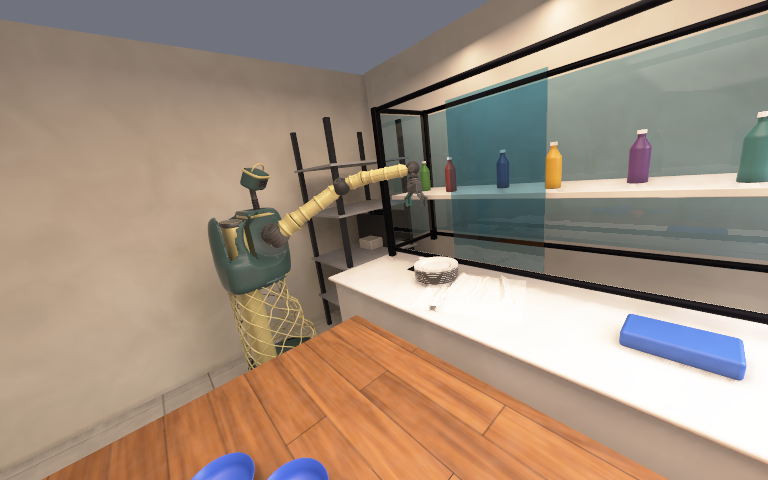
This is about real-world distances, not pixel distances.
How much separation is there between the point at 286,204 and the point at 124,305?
1.435 metres

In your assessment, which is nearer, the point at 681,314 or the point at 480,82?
the point at 681,314

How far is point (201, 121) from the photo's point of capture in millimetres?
2193

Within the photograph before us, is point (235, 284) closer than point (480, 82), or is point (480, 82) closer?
point (235, 284)

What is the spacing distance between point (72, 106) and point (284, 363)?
214.7 centimetres

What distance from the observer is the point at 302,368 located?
116.8cm

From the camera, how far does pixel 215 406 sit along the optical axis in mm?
1022

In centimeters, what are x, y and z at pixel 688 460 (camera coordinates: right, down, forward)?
(77.6, 56.2, 69.8)

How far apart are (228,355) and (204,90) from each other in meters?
2.270

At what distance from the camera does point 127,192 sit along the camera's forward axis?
195.4 cm

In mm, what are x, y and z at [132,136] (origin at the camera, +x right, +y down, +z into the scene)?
(-1780, -732, 1940)

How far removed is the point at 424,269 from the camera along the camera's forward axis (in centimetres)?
157.7

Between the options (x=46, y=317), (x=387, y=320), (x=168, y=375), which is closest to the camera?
(x=387, y=320)

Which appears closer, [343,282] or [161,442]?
[161,442]

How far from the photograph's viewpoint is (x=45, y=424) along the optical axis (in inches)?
71.33

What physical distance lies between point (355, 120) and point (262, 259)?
2.063m

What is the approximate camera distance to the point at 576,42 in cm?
167.7

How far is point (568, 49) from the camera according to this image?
1.713 metres

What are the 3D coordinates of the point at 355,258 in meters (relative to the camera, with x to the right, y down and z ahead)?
(-0.264, 0.171, 2.540)

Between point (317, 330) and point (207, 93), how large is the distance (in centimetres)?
233.4

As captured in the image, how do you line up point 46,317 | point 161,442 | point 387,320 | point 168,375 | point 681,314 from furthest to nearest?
point 168,375, point 46,317, point 387,320, point 681,314, point 161,442

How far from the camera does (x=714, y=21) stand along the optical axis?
1090 mm

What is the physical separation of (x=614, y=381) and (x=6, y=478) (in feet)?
10.691
